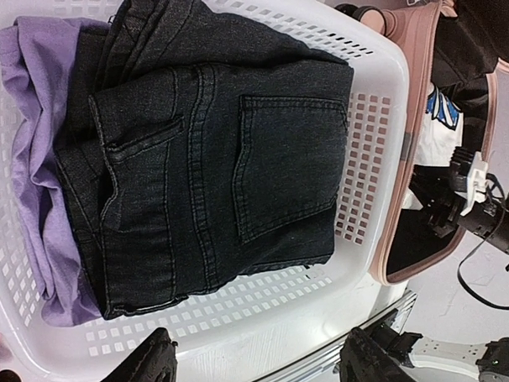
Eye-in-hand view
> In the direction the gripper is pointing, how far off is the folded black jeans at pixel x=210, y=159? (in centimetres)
Measured along the approach axis, the fingertips are short of the folded black jeans at pixel x=210, y=159 by 13.9 cm.
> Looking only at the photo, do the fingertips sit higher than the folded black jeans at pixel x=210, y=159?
No.
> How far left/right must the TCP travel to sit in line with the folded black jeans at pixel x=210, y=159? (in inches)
Seen from the wrist camera, the folded black jeans at pixel x=210, y=159 is offset from the fingertips by 1.4 in to the left.
